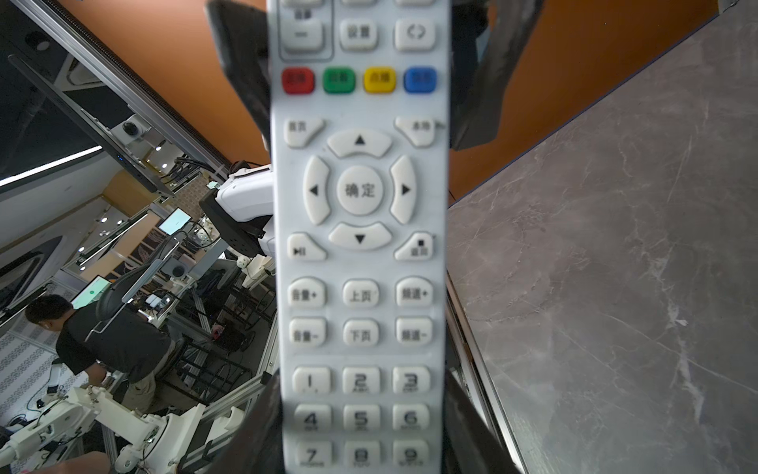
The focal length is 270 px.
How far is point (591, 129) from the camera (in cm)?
50.2
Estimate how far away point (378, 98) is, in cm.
7.0
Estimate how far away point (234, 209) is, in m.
0.340
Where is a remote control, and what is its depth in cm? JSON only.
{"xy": [359, 56], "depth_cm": 6.9}
